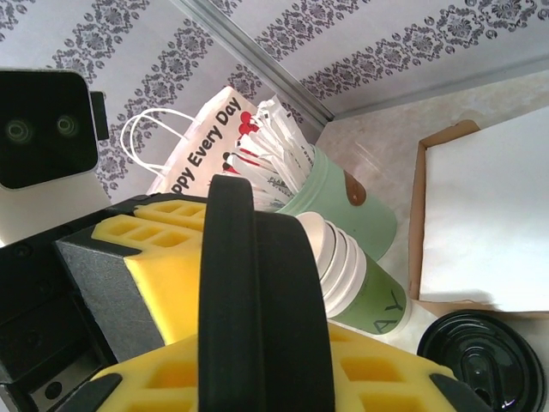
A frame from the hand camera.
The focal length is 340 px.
Q1. Work out whether the spot at pixel [490, 257] or the spot at pixel [346, 184] is the more distant one.
A1. The spot at pixel [346, 184].

Q2. From the camera's point of view, which is nearer: the spot at pixel [438, 267] or the spot at pixel [12, 217]?
A2. The spot at pixel [12, 217].

Q3. Find out if the spot at pixel [14, 166] is farther than 7 centimetres from the camera
Return a boolean.
A3. True

